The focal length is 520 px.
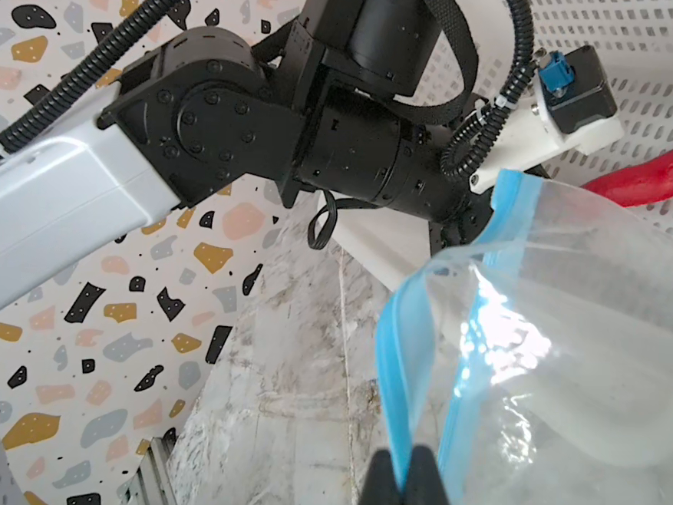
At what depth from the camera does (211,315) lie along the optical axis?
32.09 inches

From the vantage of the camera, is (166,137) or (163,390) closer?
(166,137)

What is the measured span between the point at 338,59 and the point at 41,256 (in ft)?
0.534

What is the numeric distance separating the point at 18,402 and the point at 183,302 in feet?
0.708

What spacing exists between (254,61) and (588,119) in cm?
17.3

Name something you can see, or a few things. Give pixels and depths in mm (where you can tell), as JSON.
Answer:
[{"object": "zip-top bag", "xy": [592, 364]}, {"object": "zipper", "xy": [391, 364], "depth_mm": 130}]

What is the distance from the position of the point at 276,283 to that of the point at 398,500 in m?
0.626

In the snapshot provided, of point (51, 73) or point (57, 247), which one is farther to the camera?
point (51, 73)

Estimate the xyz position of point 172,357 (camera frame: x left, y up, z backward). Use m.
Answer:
(0.227, -0.134, -0.805)

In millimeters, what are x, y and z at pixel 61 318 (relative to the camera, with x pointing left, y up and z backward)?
(346, -72, -734)

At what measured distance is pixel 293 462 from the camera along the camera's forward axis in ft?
1.756

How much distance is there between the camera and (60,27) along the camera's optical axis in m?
0.657

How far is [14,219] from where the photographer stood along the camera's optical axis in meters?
0.248

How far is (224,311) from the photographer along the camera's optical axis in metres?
0.822

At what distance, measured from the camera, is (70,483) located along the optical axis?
2.580 feet

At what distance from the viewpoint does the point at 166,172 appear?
0.810ft

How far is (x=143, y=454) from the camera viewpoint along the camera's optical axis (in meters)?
0.818

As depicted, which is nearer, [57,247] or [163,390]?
[57,247]
